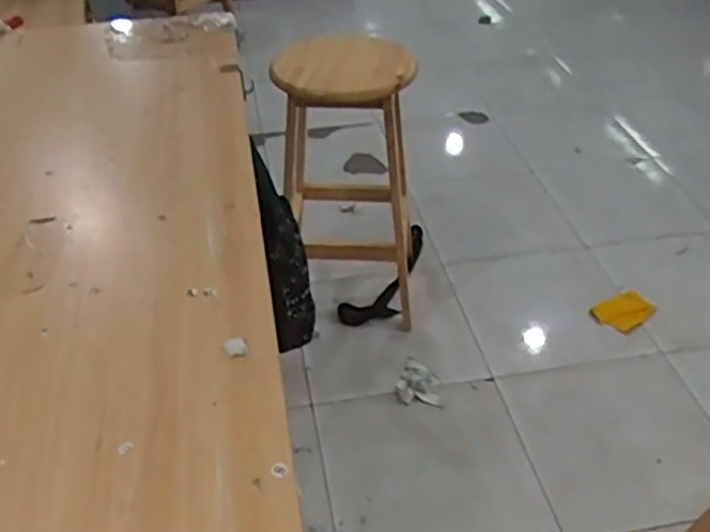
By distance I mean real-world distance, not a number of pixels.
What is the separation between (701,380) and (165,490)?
1410mm

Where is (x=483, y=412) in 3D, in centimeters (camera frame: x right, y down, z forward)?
(26.6, 30.3, 151.2)

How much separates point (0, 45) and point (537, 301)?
128.1cm

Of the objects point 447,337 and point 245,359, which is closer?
point 245,359

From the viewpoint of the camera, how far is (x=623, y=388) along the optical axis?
1.557 meters

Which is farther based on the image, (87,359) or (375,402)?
(375,402)

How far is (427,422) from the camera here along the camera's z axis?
1.484 metres

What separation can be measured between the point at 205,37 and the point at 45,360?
623 millimetres

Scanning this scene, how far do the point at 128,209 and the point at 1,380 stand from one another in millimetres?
225

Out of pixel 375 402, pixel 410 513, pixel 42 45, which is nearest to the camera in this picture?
pixel 42 45

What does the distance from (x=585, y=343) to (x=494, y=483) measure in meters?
0.482

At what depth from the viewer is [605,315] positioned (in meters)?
1.711

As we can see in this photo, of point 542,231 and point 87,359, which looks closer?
point 87,359

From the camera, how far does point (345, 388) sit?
1.560m

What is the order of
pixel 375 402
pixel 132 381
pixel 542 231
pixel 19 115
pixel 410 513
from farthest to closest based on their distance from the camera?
pixel 542 231 → pixel 375 402 → pixel 410 513 → pixel 19 115 → pixel 132 381

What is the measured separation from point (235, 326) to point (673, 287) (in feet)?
5.006

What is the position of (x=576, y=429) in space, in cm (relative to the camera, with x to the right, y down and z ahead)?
(44.8, 33.1, 147.9)

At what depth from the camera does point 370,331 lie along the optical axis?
169.3 centimetres

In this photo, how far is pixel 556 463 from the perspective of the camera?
1.435m

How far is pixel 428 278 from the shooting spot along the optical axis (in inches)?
73.72

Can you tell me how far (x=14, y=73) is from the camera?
96.7 centimetres

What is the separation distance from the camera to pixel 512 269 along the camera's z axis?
183.6cm

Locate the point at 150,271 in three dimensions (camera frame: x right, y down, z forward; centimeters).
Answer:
(-18.2, 0.5, 65.0)
